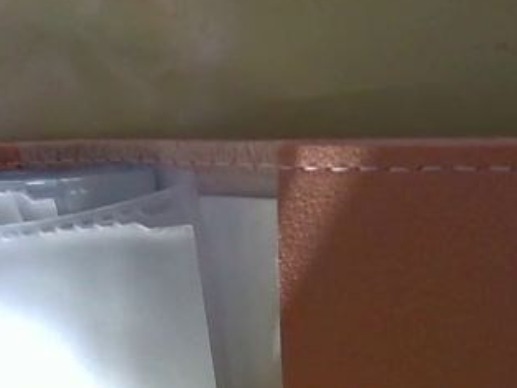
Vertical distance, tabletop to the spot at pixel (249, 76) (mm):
0
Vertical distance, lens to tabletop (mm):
70
